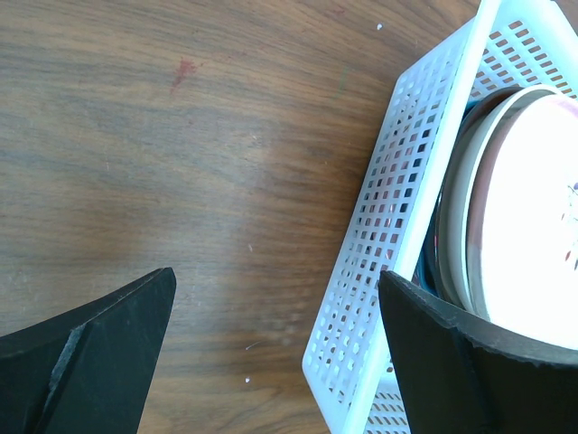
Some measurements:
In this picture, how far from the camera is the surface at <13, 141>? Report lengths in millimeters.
Roughly 182 millimeters.
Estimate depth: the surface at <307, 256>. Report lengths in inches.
Roughly 11.2 inches.
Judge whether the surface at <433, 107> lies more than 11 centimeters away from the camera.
Yes.
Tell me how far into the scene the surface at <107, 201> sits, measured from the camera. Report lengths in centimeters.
Roughly 20.7 centimeters.
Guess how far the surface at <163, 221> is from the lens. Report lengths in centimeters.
Roughly 22.4 centimeters.
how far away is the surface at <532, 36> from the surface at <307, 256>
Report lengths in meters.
Roughly 0.234 meters.
